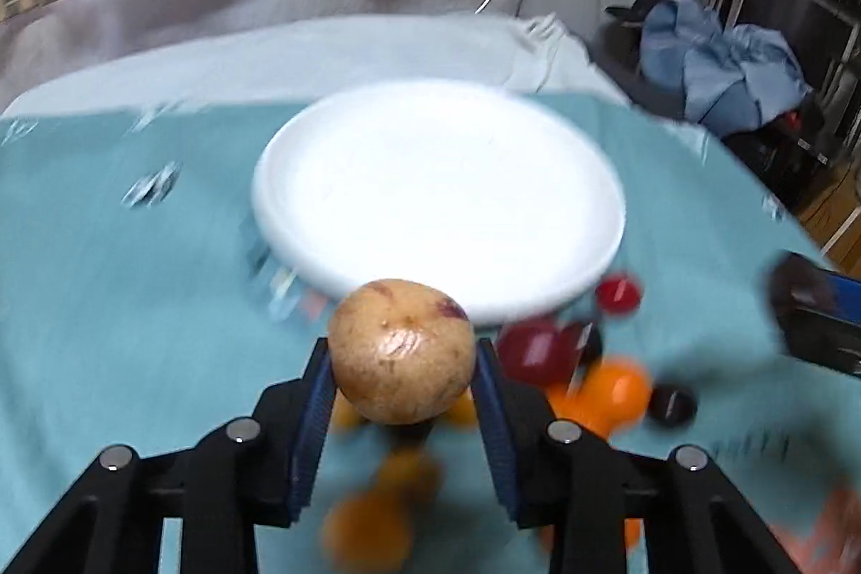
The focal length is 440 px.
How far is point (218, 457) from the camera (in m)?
0.07
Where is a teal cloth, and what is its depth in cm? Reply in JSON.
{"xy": [69, 298], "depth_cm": 23.4}
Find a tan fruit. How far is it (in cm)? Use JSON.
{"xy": [400, 352], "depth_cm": 9.3}
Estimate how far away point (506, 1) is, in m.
1.05
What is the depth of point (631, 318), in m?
0.25
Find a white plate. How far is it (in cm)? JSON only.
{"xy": [438, 192], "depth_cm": 32.1}
